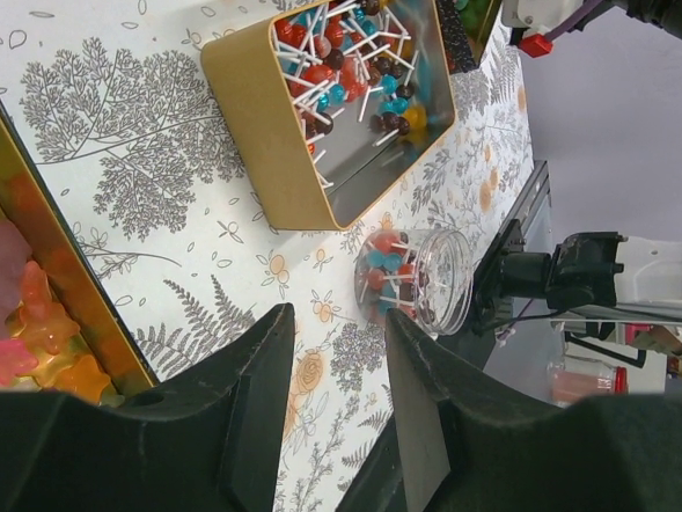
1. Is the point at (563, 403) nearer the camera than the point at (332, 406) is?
nope
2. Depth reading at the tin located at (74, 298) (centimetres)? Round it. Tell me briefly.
About 17 cm.
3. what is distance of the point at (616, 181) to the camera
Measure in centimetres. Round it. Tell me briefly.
76 cm, roughly.
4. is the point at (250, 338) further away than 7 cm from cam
yep
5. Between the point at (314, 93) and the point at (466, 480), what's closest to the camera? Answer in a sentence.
It looks like the point at (466, 480) is nearer.
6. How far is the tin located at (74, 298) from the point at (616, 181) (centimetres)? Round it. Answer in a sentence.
I get 83 cm.
